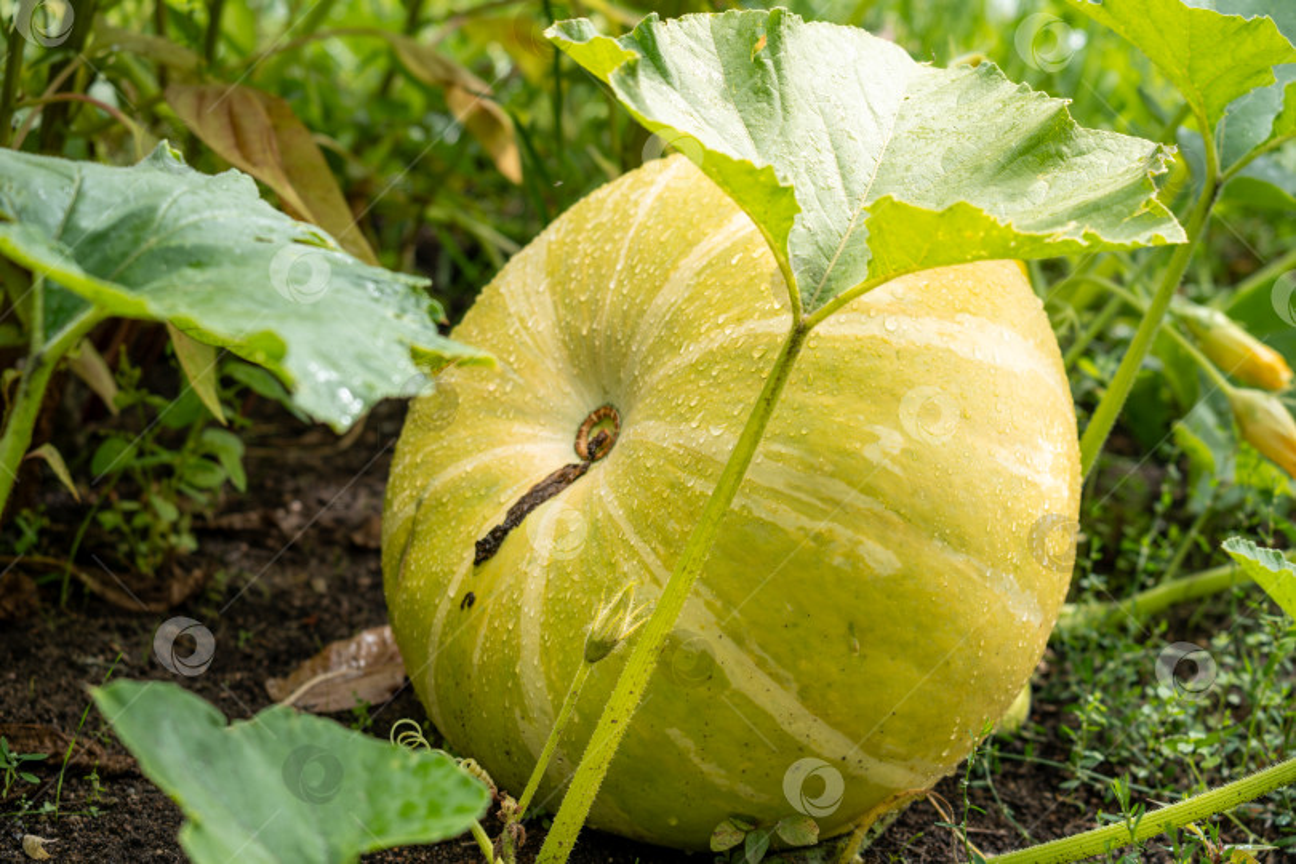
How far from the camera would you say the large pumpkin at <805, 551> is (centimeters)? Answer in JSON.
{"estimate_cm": 76.6}
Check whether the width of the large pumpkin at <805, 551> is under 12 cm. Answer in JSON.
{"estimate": false}
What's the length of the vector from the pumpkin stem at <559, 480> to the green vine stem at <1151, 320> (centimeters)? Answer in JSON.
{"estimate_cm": 30.4}
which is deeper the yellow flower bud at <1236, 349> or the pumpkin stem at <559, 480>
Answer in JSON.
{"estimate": "yellow flower bud"}
